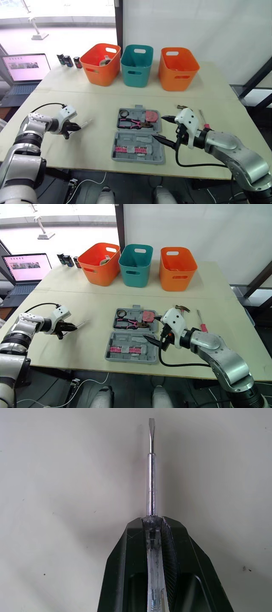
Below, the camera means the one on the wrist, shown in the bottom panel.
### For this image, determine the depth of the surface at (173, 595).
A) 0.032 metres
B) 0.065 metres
B

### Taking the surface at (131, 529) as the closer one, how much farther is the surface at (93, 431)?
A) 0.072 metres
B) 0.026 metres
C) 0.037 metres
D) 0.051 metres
B

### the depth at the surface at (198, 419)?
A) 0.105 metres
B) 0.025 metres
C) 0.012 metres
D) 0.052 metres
A

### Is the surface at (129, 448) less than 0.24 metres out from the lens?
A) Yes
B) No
A

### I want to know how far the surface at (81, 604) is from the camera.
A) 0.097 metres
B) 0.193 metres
A

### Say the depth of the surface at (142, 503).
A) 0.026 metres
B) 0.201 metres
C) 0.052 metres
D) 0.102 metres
D

